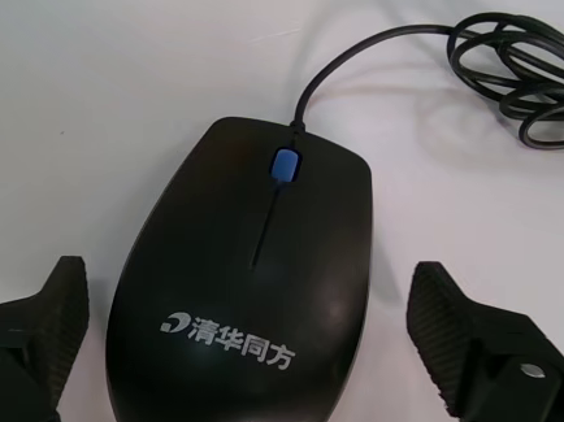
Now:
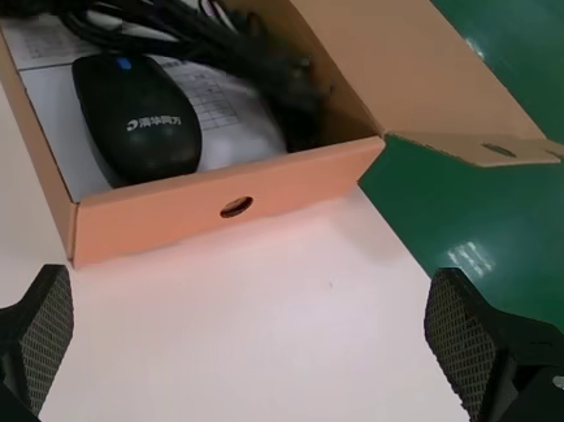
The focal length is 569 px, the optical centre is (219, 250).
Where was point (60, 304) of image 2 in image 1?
on the gripper
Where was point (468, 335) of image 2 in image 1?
on the gripper
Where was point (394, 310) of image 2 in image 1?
out of view
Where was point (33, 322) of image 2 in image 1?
on the gripper
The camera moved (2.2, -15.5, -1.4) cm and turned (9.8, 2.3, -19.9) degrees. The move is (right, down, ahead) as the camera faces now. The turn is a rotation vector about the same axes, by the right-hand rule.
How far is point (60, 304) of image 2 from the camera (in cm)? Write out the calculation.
Match in image 1: it moves with the camera, so can't triangulate
Estimated depth: about 13.7 cm
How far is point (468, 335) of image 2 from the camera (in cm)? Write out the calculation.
Match in image 1: it moves with the camera, so can't triangulate
Estimated depth: about 12.6 cm
